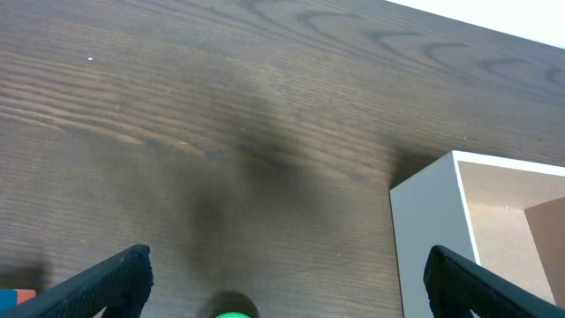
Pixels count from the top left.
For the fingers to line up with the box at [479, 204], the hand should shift twenty-three centimetres to the right.
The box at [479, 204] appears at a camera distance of thirty-four centimetres.
